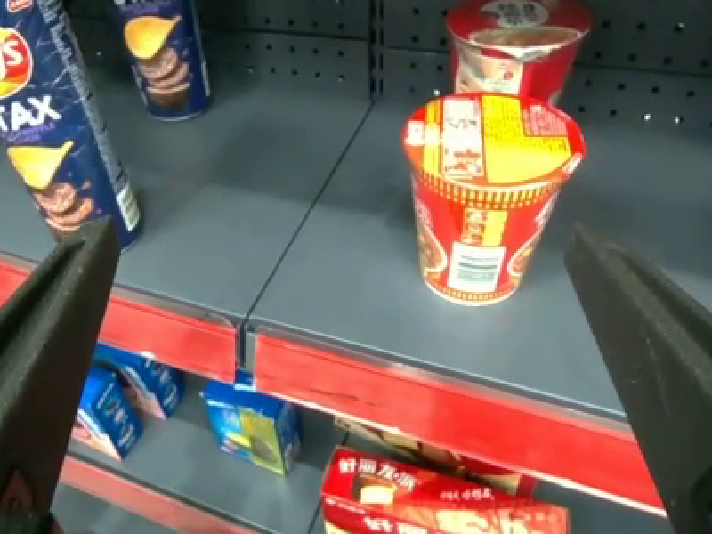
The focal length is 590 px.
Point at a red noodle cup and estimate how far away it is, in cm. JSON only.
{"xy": [492, 143], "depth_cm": 32.5}
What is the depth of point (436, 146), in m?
0.326
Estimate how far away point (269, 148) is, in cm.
53.0
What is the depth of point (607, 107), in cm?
51.4
